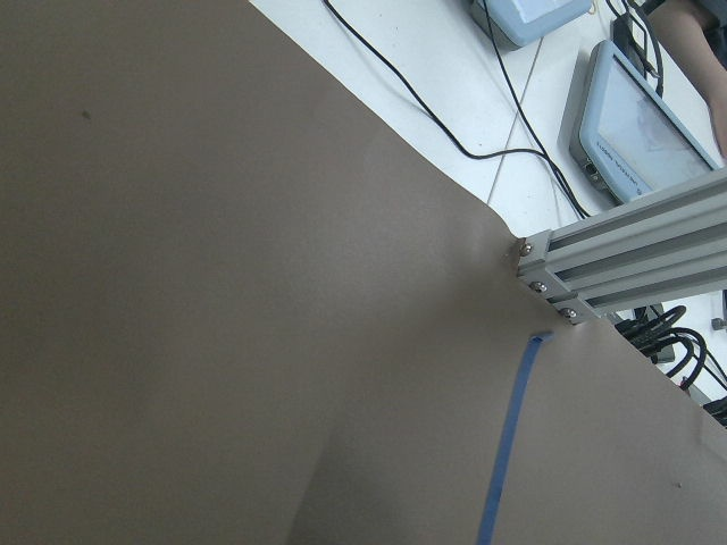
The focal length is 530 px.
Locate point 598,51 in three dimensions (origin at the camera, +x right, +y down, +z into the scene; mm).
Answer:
(312, -299, 703)

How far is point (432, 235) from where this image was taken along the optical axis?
32.2 centimetres

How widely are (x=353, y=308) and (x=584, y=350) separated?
19.6 cm

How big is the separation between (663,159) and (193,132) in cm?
67.5

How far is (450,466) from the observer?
285mm

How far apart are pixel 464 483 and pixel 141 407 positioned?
17.4cm

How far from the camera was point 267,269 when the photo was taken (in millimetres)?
254

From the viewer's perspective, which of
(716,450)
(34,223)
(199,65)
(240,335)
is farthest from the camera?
(716,450)

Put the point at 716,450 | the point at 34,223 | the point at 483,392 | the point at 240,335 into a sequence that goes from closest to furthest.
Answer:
the point at 34,223, the point at 240,335, the point at 483,392, the point at 716,450

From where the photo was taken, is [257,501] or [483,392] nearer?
[257,501]

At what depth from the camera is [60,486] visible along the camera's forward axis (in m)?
0.186

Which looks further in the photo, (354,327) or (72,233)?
(354,327)

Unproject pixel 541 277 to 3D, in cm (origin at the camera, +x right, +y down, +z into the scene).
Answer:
(11.5, 0.1, 34.2)

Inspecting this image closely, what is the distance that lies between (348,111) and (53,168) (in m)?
0.160

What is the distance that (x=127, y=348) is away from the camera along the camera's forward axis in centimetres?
21.1

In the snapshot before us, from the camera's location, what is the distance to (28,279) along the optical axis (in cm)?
19.8

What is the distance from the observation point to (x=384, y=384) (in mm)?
275

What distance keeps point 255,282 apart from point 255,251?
0.015 metres

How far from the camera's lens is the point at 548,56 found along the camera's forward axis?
66.9cm

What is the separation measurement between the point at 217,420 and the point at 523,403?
0.194 m

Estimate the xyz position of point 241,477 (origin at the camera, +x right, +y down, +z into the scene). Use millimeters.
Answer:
(-52, 85, 222)

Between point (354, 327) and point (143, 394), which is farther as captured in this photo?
point (354, 327)

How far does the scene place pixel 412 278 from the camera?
305 millimetres
